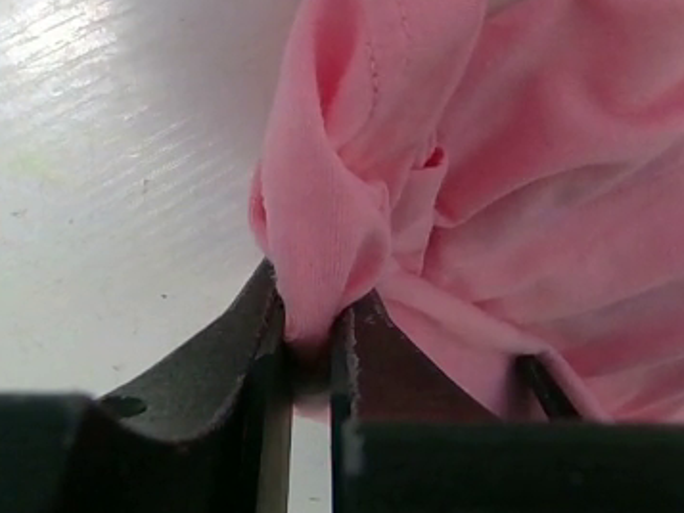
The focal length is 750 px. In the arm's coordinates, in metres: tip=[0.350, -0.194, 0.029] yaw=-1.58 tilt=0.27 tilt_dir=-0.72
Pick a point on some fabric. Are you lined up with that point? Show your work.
Fabric: at (366, 104)
Going straight down, the gripper lands at: (321, 271)
Gap right in the picture: about 0.009 m
Gap up in the picture: about 0.037 m
Picture right, in the arm's axes = (cos(yaw), sin(yaw)) = (cos(-1.58), sin(-1.58)) = (-0.009, -1.000)
Picture up, in the arm's axes = (-sin(yaw), cos(yaw)) = (1.000, -0.009)
Move = gap right * picture right + gap up * picture up = 0.009 * (-0.009, -1.000) + 0.037 * (1.000, -0.009) = (0.037, -0.009) m
Goal = tip + move = (0.350, -0.194) + (0.037, -0.009) = (0.387, -0.203) m
Length of the move = sqrt(0.037^2 + (-0.009)^2) = 0.038 m
Lined up (within 0.02 m)? 0.038 >= 0.02, so no
